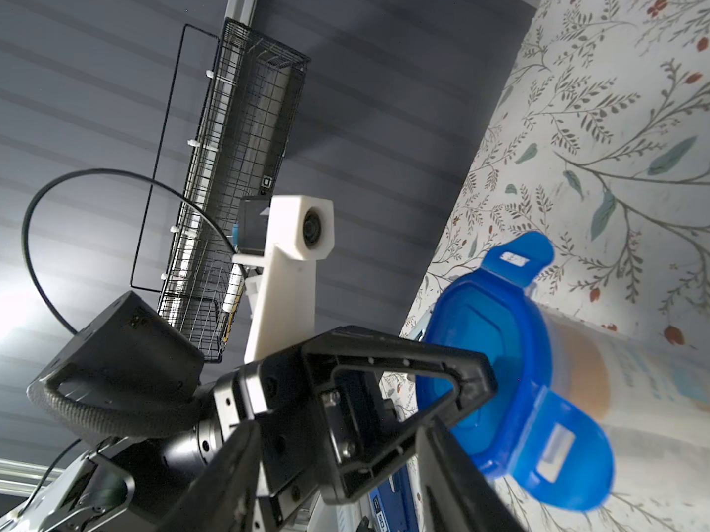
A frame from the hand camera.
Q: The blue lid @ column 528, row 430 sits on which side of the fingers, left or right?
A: Compared with the jaws, the blue lid @ column 528, row 430 is off to the right.
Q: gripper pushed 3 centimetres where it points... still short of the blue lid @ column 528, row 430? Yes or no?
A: no
